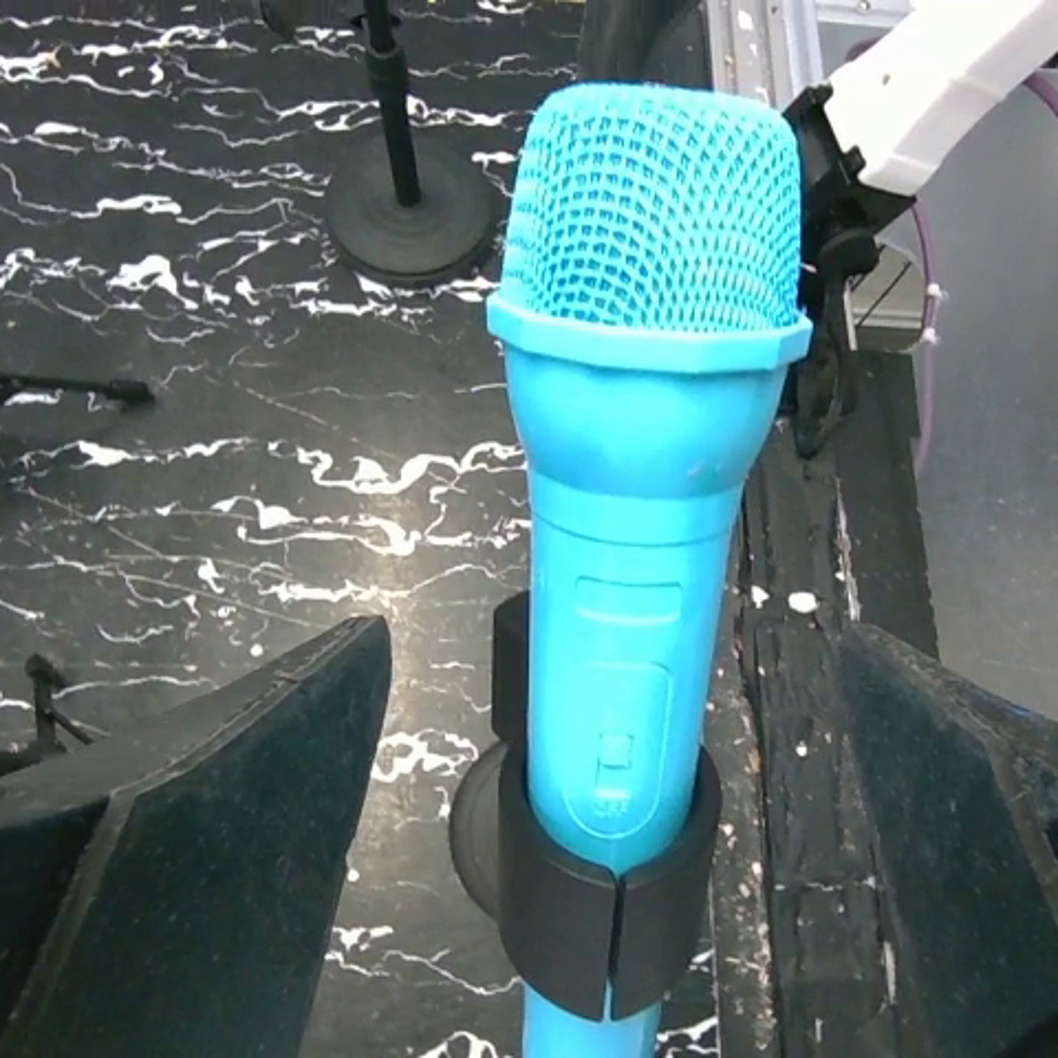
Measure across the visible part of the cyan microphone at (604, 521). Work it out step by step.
Actual size ≈ 12.6 cm
Endpoints: (538, 820), (699, 92)
Size in pixels = √((699 - 538)² + (820 - 92)²) = 746 px
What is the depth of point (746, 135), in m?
0.12
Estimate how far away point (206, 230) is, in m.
0.57
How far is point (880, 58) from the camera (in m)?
0.44
